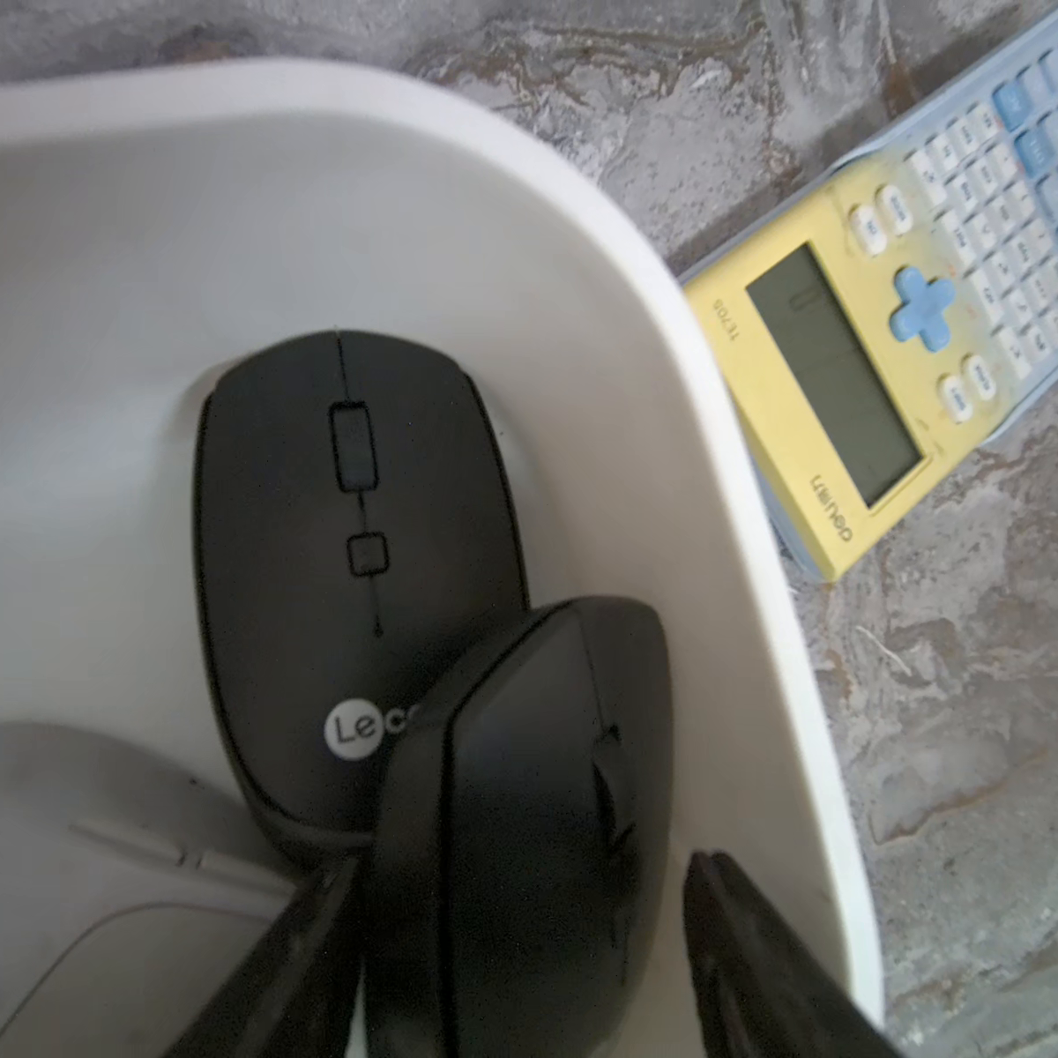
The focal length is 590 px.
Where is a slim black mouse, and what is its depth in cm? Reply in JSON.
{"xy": [354, 523], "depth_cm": 10.2}
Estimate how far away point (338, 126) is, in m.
0.07
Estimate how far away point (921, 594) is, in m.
0.17
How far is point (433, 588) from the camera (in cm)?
10.4
